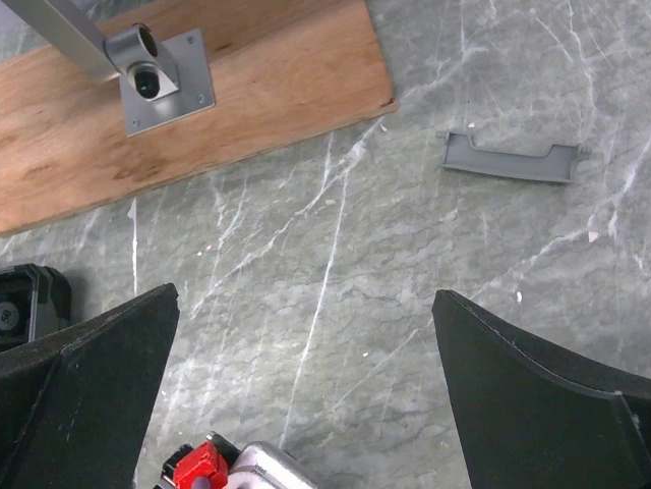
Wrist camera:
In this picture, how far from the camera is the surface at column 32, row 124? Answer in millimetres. It's about 485 millimetres away.
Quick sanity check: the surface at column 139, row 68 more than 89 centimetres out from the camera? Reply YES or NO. NO
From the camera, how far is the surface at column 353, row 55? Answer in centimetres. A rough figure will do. It's roughly 42 centimetres from the lens.
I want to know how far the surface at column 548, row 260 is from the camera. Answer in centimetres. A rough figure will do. The surface at column 548, row 260 sits about 35 centimetres away.
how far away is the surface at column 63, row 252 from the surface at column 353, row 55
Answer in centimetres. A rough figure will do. I get 35 centimetres.
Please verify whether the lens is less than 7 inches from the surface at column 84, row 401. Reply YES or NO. YES
